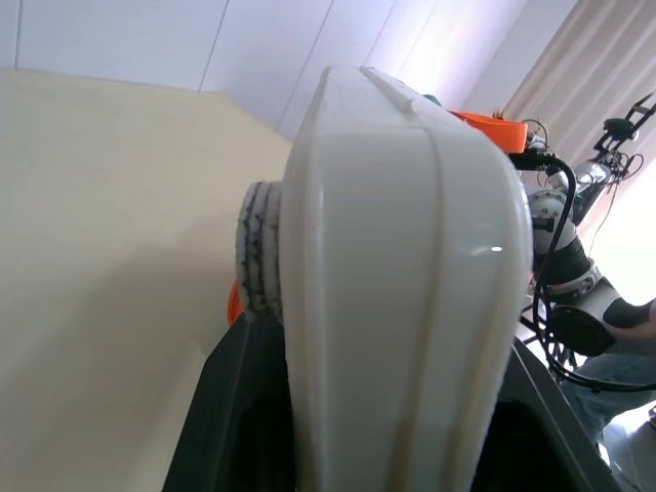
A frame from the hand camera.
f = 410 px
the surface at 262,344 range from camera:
7 cm.
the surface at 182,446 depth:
6 cm.
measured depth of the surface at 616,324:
39 cm.
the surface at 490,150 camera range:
6 cm.
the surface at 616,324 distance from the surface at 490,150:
42 cm.
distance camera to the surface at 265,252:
6 cm.
